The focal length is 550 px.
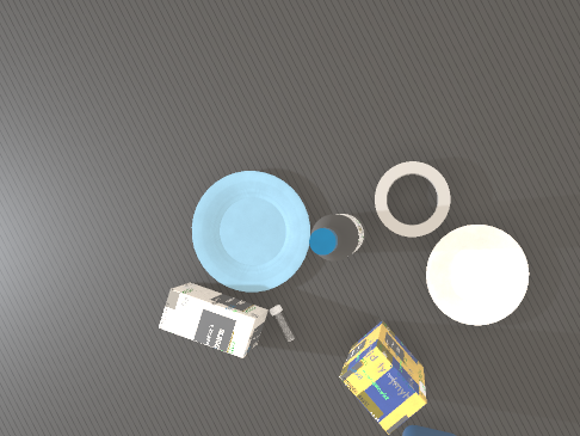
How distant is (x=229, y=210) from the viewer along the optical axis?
865mm

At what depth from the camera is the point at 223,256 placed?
2.836ft

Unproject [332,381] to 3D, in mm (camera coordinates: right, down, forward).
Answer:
(66, 254, 837)

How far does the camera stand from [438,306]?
78.4 centimetres

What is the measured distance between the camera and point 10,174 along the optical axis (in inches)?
37.26

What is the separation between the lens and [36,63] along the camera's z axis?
934mm

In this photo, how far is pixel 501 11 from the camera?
0.777 meters

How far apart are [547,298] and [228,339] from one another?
1.545 feet

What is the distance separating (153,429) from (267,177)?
445 millimetres

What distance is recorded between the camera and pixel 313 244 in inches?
23.88

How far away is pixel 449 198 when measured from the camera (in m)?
0.773

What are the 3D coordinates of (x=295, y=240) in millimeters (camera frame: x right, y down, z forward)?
(9, 35, 836)
